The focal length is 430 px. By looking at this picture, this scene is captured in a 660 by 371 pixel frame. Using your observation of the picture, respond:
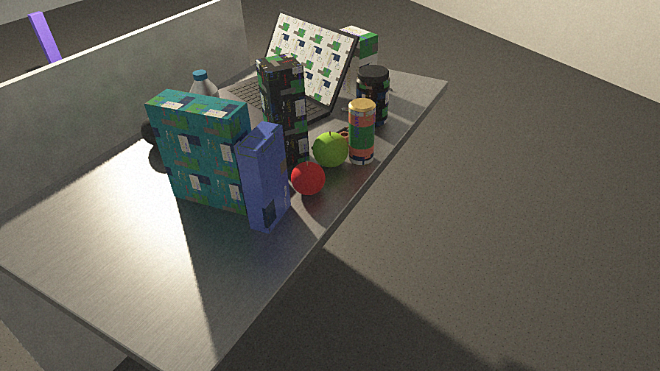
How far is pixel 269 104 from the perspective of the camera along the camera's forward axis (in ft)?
2.710

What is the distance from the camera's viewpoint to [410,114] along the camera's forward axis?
3.525 feet

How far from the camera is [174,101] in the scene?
0.723 m

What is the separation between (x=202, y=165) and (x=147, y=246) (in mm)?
165

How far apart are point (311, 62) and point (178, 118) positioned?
1.629 feet

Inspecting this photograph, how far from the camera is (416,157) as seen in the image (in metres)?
2.325

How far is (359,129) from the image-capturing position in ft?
2.796

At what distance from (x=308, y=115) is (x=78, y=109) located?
0.562 metres

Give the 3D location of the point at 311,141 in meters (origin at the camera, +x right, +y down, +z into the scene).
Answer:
(-0.043, -0.100, 0.990)

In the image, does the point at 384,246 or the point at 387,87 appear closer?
the point at 387,87

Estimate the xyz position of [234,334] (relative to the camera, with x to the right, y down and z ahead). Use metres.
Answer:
(-0.133, 0.209, 0.607)

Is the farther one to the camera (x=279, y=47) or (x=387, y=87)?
(x=279, y=47)

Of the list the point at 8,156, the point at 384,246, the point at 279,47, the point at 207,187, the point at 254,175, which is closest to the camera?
the point at 254,175

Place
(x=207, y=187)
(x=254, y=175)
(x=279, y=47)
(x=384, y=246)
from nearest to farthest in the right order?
(x=254, y=175)
(x=207, y=187)
(x=279, y=47)
(x=384, y=246)

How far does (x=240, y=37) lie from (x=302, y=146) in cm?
76.4

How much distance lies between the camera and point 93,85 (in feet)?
3.529

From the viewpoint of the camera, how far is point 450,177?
218.7 centimetres

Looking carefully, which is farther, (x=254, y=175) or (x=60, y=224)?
(x=60, y=224)

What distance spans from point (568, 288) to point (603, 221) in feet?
1.541

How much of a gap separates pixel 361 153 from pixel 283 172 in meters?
0.199

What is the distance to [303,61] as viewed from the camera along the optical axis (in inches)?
44.67

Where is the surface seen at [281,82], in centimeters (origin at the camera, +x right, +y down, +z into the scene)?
(-8.9, -18.9, 80.0)

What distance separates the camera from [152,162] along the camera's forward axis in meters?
0.942
